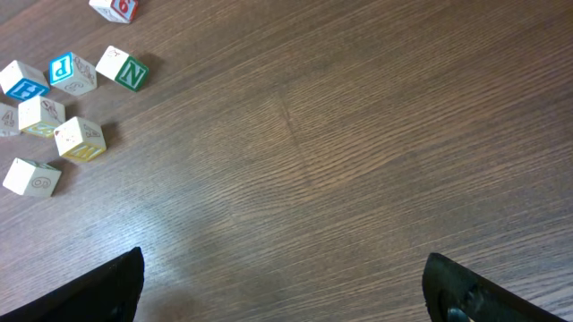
Prompt: Which horizontal and vertical shift centers the end effector on the top cube at 22,80? Roughly is fine.
Response: left: 29 cm; up: 2 cm

Prompt: what's the side-to-side gap from the fingers to the yellow-faced cube at 81,142
Roughly is fine.
Response: left: 20 cm

Prompt: How much approach distance remains between the fingertips and the yellow-faced cube at 81,142? Roughly is fine.
Response: roughly 18 cm

